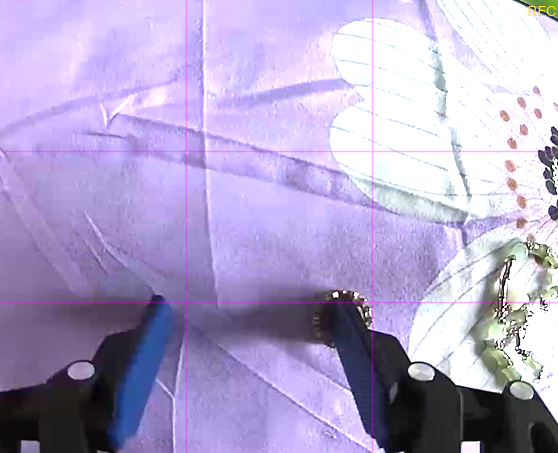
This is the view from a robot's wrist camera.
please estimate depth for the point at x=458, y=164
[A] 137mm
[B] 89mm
[A]
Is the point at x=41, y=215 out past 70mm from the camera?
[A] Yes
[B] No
[A]
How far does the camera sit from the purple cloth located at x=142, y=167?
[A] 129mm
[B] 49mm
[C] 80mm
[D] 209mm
[A]
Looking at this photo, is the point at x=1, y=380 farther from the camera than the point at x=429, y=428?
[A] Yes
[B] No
[A]
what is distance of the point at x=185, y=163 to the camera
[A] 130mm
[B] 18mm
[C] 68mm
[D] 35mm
[A]
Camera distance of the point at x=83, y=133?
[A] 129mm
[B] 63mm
[A]
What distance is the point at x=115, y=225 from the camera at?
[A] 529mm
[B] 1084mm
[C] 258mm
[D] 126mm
[D]
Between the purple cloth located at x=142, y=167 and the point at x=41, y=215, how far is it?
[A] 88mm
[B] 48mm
[B]
